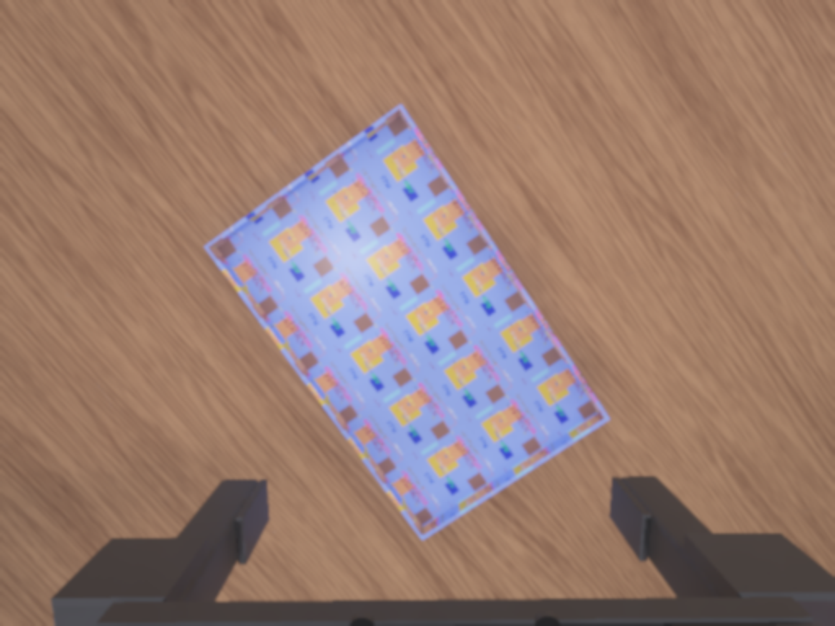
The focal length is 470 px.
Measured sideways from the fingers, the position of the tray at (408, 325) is 0.014 metres to the left.
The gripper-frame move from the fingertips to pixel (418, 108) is 0.006 metres to the left, 0.177 metres up and 0.240 metres forward.
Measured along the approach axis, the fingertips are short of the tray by 0.231 metres.
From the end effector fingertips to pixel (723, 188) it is 0.353 metres.
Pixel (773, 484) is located 0.394 metres from the end effector's fingertips.
